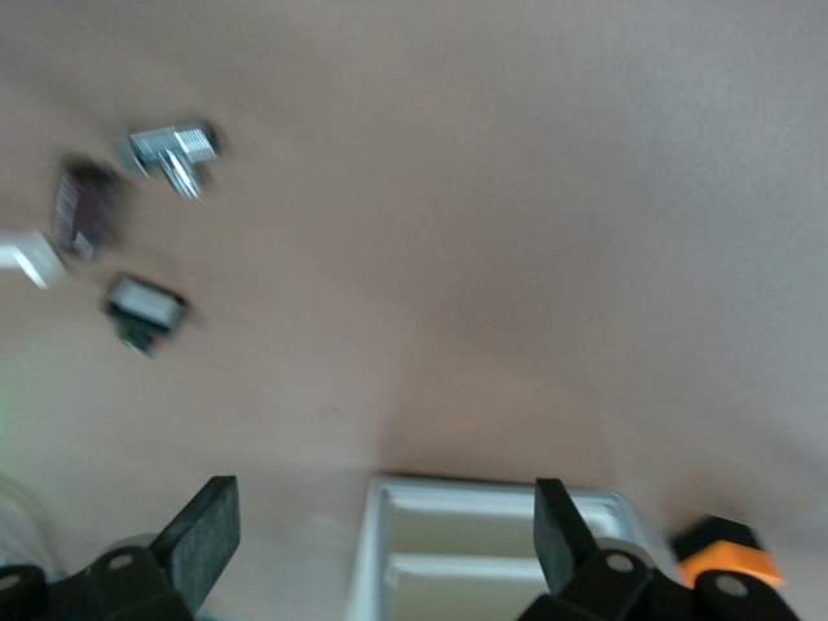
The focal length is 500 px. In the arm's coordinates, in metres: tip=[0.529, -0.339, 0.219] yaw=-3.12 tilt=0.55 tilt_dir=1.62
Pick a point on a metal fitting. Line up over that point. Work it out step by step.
Metal fitting: pixel (172, 148)
Spot straight below the gripper: (394, 210)
Error right in the picture ≈ -0.132 m
Error up in the picture ≈ 0.051 m
Picture right, in the arm's axes = (cos(yaw), sin(yaw)) = (cos(-3.12), sin(-3.12)) = (-1.000, -0.022)
Picture up, in the arm's axes = (-sin(yaw), cos(yaw)) = (0.022, -1.000)
Move = error right × picture right + error up × picture up = -0.132 × (-1.000, -0.022) + 0.051 × (0.022, -1.000) = (0.133, -0.048) m
Goal = tip + move = (0.529, -0.339) + (0.133, -0.048) = (0.662, -0.387) m
Distance to move = √(0.133² + (-0.048)²) = 0.141 m
Lined up before moving (within 0.02 m)? 0.141 ≥ 0.02, so no
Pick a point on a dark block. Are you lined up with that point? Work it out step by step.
Dark block: pixel (84, 208)
Spot straight below the gripper: (394, 210)
Error right in the picture ≈ -0.197 m
Error up in the picture ≈ 0.015 m
Picture right, in the arm's axes = (cos(yaw), sin(yaw)) = (cos(-3.12), sin(-3.12)) = (-1.000, -0.022)
Picture up, in the arm's axes = (-sin(yaw), cos(yaw)) = (0.022, -1.000)
Move = error right × picture right + error up × picture up = -0.197 × (-1.000, -0.022) + 0.015 × (0.022, -1.000) = (0.197, -0.011) m
Goal = tip + move = (0.529, -0.339) + (0.197, -0.011) = (0.726, -0.350) m
Distance to move = √(0.197² + (-0.011)²) = 0.197 m
Lined up (within 0.02 m)? 0.197 ≥ 0.02, so no
